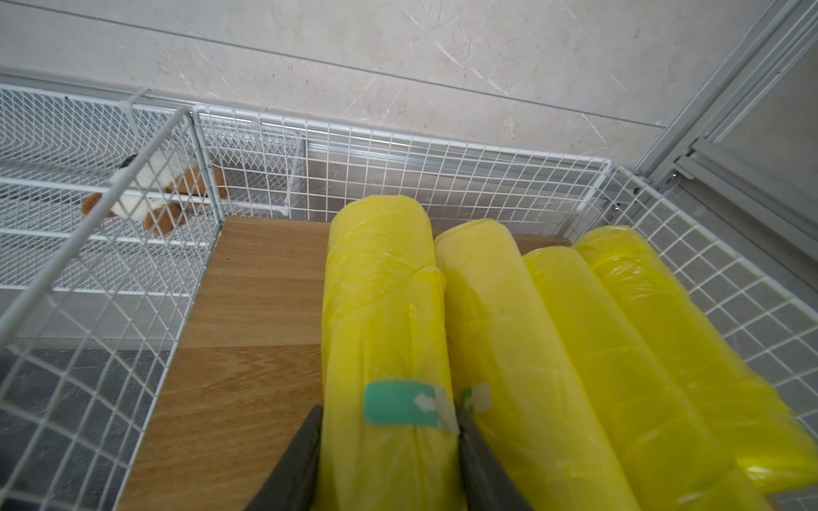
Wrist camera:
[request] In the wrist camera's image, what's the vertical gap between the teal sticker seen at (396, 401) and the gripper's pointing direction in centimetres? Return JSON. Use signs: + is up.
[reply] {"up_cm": 2.5}
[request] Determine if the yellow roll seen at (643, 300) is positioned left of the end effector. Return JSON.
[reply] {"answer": false}
